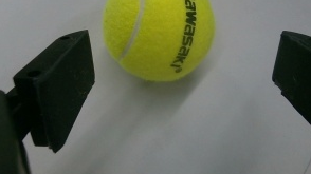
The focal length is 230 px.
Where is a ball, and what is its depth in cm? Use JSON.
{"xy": [160, 23], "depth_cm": 10.8}
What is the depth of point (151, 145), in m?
0.139
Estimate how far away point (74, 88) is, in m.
0.086
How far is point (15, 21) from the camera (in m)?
0.162
